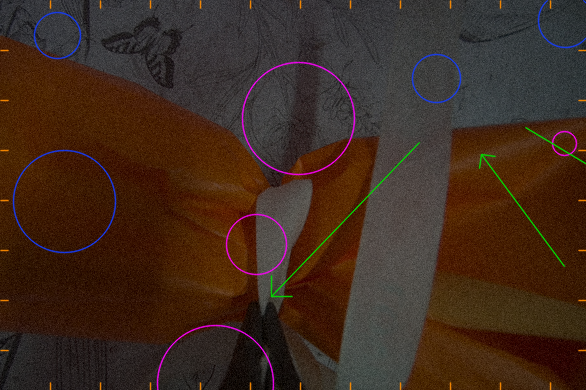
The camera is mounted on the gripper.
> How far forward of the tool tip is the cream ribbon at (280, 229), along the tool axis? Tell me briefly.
Approx. 1.7 cm.
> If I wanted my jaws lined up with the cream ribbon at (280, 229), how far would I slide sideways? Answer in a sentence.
That's 0.9 cm right.
